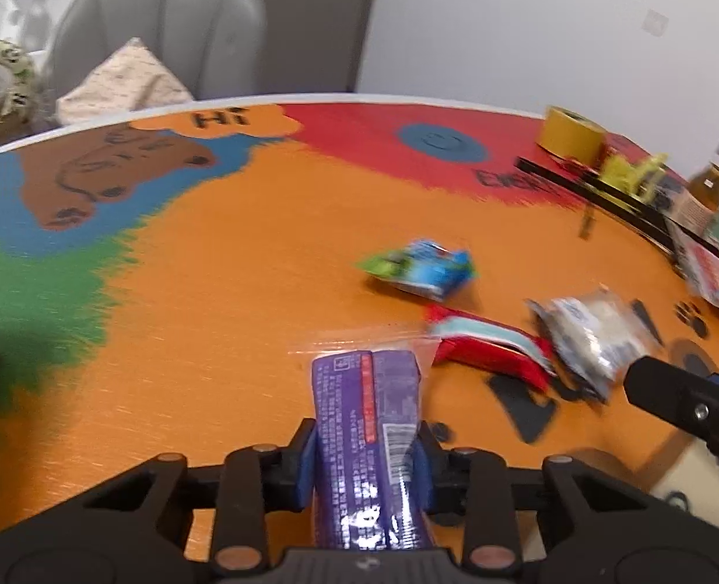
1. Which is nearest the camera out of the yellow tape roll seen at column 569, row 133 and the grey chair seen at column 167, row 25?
the yellow tape roll
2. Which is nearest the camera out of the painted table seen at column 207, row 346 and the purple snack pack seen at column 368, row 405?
the purple snack pack
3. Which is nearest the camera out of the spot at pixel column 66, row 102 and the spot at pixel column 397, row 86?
the spot at pixel column 66, row 102
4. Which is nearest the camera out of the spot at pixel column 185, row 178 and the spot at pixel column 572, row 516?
the spot at pixel column 572, row 516
